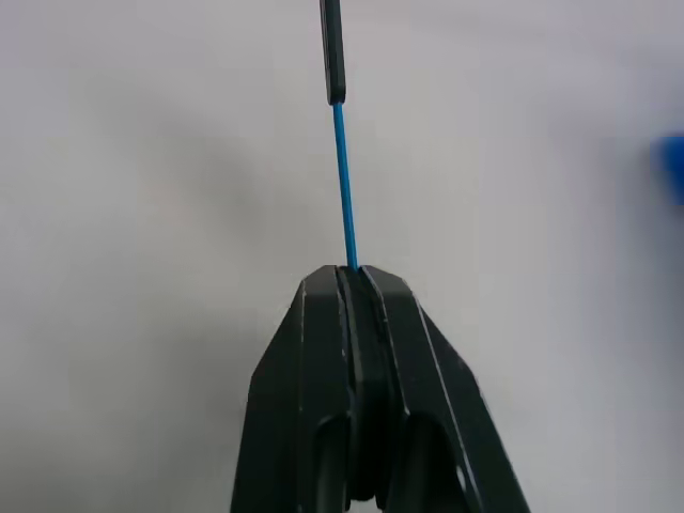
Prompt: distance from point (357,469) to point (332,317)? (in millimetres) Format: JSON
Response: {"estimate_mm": 23}

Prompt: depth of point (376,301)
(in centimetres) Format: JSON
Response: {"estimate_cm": 7.2}

